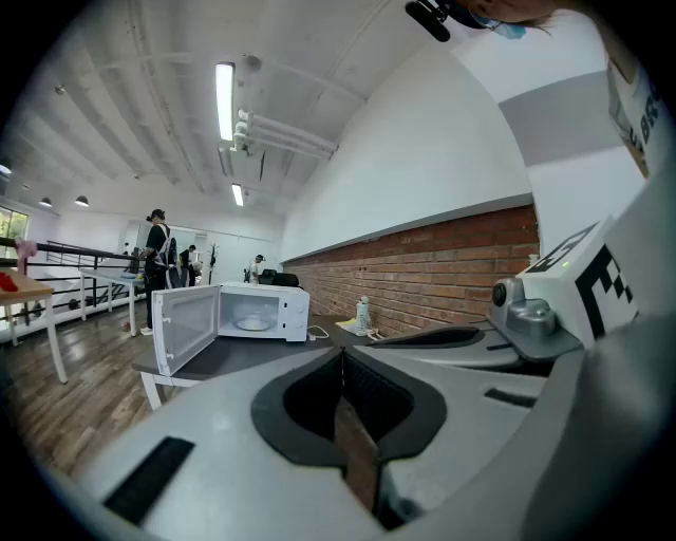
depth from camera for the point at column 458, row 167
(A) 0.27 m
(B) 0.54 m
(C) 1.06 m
(B)
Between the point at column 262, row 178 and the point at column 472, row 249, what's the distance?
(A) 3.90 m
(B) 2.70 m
(A)
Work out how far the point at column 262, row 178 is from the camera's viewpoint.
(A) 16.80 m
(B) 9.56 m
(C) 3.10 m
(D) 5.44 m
(C)
